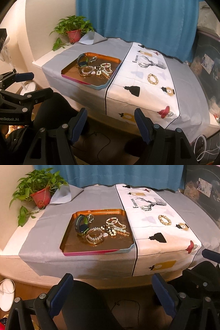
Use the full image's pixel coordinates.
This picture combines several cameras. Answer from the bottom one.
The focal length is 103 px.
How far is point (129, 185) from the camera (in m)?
0.786
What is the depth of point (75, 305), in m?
0.213
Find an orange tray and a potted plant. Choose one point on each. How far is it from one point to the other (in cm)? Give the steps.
Orange tray: at (69, 238), depth: about 37.6 cm
Potted plant: at (40, 196), depth: about 50.5 cm
Offset in the image plane: about 43.4 cm
Depth offset = 50.5 - 37.6 = 12.9 cm
Total distance = sqrt(offset in the image plane^2 + depth offset^2) = sqrt(43.4^2 + 12.9^2) = 45.3 cm
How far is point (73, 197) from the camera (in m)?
0.626
